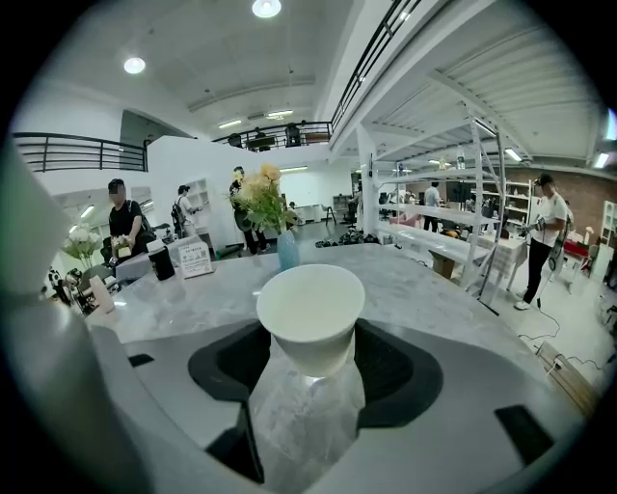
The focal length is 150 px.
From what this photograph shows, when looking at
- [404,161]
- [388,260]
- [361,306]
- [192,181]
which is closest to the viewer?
[361,306]

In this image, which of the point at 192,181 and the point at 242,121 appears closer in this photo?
the point at 192,181

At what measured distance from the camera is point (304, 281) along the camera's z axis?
0.313 feet

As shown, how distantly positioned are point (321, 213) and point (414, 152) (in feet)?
12.21

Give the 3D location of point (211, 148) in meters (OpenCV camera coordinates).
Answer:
(-2.455, -2.487, 2.693)

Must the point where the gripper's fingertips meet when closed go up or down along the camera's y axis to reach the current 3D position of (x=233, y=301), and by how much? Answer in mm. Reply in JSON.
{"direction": "down", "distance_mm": 66}

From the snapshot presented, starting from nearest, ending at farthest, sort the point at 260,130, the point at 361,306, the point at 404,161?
the point at 361,306
the point at 404,161
the point at 260,130

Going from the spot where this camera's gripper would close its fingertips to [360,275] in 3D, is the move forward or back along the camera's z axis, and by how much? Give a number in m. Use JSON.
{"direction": "forward", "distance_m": 0.253}

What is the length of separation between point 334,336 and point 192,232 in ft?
11.77

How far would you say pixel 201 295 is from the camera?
0.33m

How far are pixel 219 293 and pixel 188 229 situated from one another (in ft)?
10.68

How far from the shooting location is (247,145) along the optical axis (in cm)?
410.5

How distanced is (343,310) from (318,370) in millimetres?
61

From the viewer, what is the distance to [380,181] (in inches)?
97.03

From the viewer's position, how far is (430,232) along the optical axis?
207.0 centimetres

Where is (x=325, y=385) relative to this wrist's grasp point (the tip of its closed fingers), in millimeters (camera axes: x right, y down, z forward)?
(22, 104, 27)

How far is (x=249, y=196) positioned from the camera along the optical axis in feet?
1.01

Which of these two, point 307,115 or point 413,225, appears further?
point 307,115

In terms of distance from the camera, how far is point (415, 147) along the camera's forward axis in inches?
57.66

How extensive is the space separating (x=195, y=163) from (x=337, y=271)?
14.485 feet

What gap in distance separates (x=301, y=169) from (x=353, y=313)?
5.51 metres

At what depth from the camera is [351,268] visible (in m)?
0.40

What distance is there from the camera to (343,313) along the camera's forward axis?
0.07 metres

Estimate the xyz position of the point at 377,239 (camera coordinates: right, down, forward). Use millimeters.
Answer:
(1193, -192, 2543)

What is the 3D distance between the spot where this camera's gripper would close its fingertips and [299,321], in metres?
0.04

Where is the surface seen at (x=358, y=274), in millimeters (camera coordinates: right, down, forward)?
(119, 63, 366)

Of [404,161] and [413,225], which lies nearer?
[404,161]
